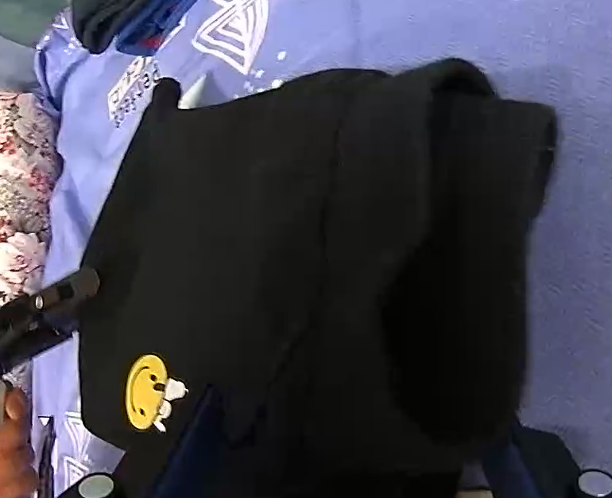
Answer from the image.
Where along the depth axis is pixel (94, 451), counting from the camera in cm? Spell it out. Forty-one centimetres
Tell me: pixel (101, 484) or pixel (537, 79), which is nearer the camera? Pixel (101, 484)
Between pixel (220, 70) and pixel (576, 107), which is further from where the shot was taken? Pixel (220, 70)
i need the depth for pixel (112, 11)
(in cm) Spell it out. Thirty-six centimetres
